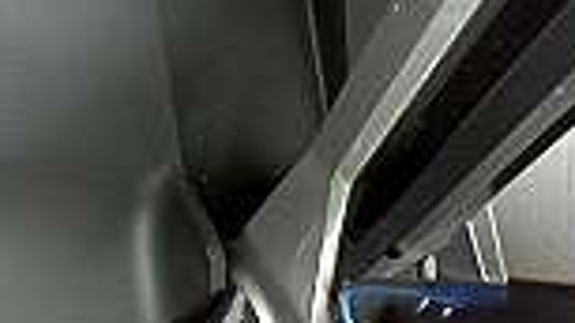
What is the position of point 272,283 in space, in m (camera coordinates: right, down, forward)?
(-0.010, 0.080, 0.217)

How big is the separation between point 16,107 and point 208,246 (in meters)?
0.13

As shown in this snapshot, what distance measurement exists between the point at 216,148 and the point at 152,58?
0.309 feet

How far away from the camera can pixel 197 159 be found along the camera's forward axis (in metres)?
0.28

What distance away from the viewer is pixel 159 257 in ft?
0.74

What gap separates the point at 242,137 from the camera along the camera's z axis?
0.31 meters

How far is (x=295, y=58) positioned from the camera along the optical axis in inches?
13.85

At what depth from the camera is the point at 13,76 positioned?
17.5cm

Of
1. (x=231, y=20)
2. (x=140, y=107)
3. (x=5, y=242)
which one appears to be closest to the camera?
(x=5, y=242)

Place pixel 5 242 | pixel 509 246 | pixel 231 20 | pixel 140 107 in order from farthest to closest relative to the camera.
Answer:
pixel 509 246
pixel 231 20
pixel 140 107
pixel 5 242

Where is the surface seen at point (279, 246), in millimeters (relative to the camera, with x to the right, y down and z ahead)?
(-5, 55, 218)

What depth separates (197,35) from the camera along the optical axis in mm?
284

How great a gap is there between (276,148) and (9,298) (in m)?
0.23

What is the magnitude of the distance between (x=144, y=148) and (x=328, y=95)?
0.21 m

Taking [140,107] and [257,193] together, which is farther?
[257,193]

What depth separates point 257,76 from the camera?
322 millimetres

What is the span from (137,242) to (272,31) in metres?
0.23

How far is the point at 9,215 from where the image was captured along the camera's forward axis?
0.576 ft

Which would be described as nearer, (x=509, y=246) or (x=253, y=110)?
(x=253, y=110)

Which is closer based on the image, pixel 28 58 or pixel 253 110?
pixel 28 58

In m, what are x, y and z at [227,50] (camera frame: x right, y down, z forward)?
(-0.054, -0.099, 0.302)

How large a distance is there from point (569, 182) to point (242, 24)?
3.844 feet

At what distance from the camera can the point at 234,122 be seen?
30.5 cm
